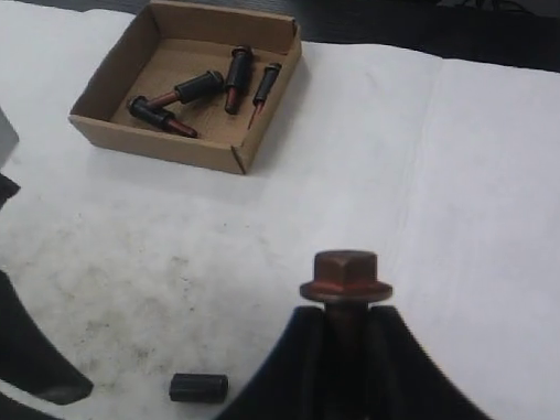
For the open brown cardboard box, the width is 17 cm.
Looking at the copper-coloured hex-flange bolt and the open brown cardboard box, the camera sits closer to the copper-coloured hex-flange bolt.
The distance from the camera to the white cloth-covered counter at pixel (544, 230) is 40 cm.
